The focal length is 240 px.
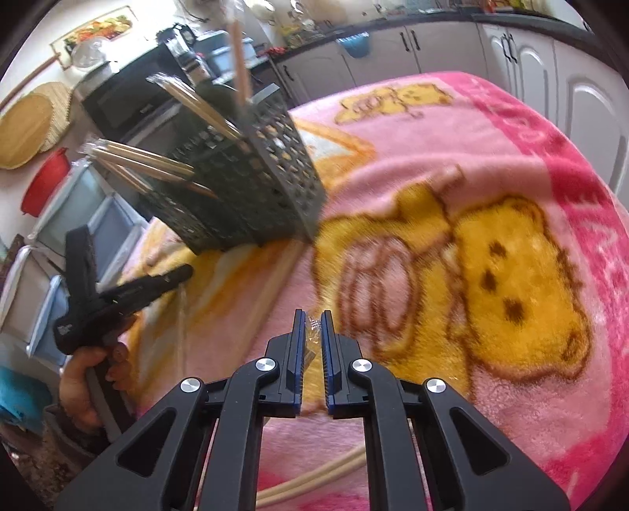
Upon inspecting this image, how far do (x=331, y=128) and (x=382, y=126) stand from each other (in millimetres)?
91

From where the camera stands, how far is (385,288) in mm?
154

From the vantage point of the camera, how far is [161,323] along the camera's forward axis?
236 mm

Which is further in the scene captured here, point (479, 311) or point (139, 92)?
point (139, 92)

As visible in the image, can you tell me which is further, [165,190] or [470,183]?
[165,190]

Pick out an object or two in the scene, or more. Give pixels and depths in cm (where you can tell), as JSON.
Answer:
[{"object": "dark grey perforated utensil holder", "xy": [251, 176], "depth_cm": 16.7}, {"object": "microwave", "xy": [129, 102]}]

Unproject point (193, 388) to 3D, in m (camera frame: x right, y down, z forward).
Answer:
(-0.037, 0.041, 0.061)

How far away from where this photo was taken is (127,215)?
0.685 m

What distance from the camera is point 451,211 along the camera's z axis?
0.164 m

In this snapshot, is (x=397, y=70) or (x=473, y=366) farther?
(x=397, y=70)

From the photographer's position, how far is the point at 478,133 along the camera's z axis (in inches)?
7.98

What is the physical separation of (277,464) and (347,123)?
1.361 ft

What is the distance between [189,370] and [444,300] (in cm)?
20.9

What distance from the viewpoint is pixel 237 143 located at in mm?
143

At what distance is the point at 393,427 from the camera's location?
4.8 centimetres

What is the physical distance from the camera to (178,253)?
1.022 ft

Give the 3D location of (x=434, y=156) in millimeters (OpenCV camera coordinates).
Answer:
(121, -101, 201)

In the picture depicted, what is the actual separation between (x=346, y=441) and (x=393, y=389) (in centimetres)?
7.3
